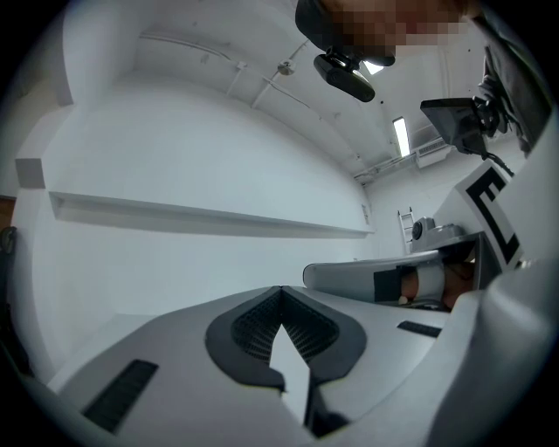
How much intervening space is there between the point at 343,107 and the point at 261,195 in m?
2.18

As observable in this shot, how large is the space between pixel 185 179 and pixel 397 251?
15.394ft

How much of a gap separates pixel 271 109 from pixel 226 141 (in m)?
1.06

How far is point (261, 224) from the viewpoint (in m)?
1.32

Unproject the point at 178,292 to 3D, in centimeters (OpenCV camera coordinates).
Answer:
(-71.6, 48.3, 73.0)

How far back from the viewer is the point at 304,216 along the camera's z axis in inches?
59.92

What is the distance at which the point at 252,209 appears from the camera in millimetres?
1110

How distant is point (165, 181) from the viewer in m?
0.70

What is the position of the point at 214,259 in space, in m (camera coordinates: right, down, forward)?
(-0.519, 0.285, 0.958)

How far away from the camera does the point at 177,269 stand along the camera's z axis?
77.0 cm

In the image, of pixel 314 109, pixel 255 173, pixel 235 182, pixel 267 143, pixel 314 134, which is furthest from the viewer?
pixel 314 134

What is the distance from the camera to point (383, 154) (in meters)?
2.68

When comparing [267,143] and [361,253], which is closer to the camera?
[267,143]

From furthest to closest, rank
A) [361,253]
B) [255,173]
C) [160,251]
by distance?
1. [361,253]
2. [255,173]
3. [160,251]

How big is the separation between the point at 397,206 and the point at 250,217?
4140 millimetres

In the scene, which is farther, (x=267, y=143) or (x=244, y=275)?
(x=267, y=143)

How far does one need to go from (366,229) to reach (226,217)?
3259mm

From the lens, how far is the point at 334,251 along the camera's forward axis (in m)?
2.05

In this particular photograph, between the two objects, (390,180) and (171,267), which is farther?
(390,180)

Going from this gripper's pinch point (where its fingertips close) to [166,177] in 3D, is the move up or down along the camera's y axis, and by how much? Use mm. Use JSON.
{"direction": "up", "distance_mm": 371}

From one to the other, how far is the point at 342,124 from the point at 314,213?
194.2cm

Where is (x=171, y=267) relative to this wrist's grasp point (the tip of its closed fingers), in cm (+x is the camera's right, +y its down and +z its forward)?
(-77.0, 25.6, 63.6)

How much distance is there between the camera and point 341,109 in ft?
5.61

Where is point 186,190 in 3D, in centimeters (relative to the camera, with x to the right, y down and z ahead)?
(-65.4, -23.1, 79.2)

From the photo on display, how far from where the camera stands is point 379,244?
11.188ft

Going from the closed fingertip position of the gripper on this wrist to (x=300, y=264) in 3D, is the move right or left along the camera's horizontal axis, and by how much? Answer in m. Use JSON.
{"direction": "right", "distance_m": 0.229}

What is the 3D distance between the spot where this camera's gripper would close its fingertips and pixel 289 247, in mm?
1391
